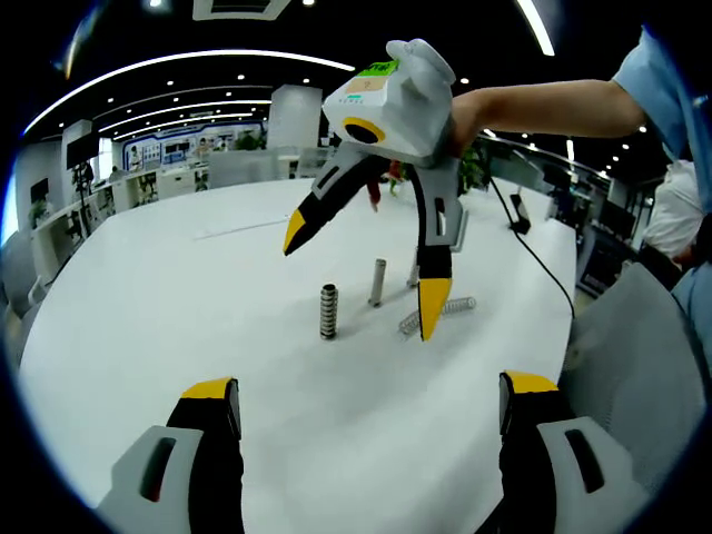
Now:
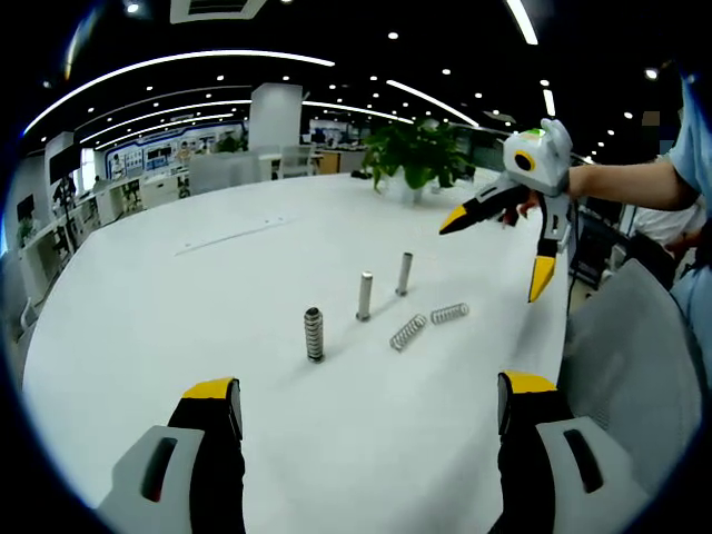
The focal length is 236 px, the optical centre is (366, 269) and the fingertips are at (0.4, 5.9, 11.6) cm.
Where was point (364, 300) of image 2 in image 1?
[377, 287]
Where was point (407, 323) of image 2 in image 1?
[417, 310]
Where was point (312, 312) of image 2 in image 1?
[328, 287]
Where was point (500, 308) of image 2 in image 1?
[506, 306]
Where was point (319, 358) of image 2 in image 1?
[332, 336]
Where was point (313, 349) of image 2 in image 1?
[326, 326]
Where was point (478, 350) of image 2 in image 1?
[484, 342]
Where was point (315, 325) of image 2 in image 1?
[331, 300]
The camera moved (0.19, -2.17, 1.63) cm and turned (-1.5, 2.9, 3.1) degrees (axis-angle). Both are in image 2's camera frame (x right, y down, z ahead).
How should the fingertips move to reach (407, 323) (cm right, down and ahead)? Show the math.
Same point in image 1: (417, 310)
Lens distortion: small
With the camera's turn undone = (417, 310) rotated by (1.5, -2.9, -3.1) degrees = (406, 301)
Parallax in y = 301 - 323 = -22 px
Pixels from centre = 301 - 269 = 32 px
Depth = (focal length * move down - pixels from centre * move ahead) / parallax = (236 * (-2.17) - 32 * 1.63) / (-22) = (-512.12 - 52.16) / (-22) = -564.28 / (-22) = 25.6 cm
Right of the camera: about 4.6 cm
Down from the camera: about 6.0 cm
Offset = (right, down, depth) - fingertips = (4.6, 6.0, 25.6) - (0.4, 5.9, 11.6) = (4.2, 0.1, 14.0) cm
Between the fingers? no
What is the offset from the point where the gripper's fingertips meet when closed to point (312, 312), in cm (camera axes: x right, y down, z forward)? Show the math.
Same point in image 1: (328, 287)
Lens distortion: small
With the camera's turn undone = (328, 287) rotated by (1.5, -2.9, -3.1) degrees = (317, 283)
Parallax in y = 283 - 312 = -29 px
Pixels from centre = 283 - 269 = 14 px
Depth = (focal length * move down - pixels from centre * move ahead) / parallax = (236 * (-2.17) - 14 * 1.63) / (-29) = (-512.12 - 22.82) / (-29) = -534.94 / (-29) = 18.4 cm
Right of the camera: about -4.4 cm
Down from the camera: about 3.4 cm
Offset = (right, down, depth) - fingertips = (-4.4, 3.4, 18.4) - (0.4, 5.9, 11.6) = (-4.8, -2.5, 6.8) cm
Between the fingers? no
